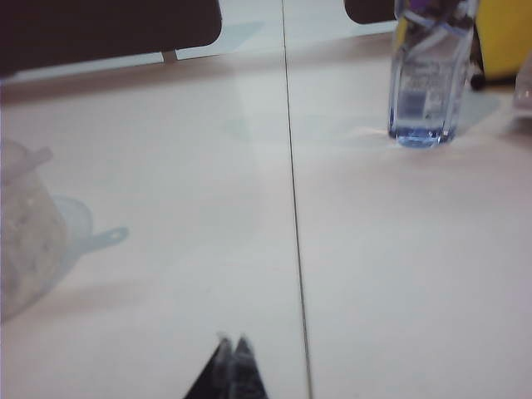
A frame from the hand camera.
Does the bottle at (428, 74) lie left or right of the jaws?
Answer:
Right, I think.
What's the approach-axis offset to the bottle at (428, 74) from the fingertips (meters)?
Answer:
Close to 0.271 meters.
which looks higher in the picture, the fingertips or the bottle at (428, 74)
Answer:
The bottle at (428, 74) is higher in the picture.
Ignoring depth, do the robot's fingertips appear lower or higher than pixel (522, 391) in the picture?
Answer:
The robot's fingertips are higher in the picture.
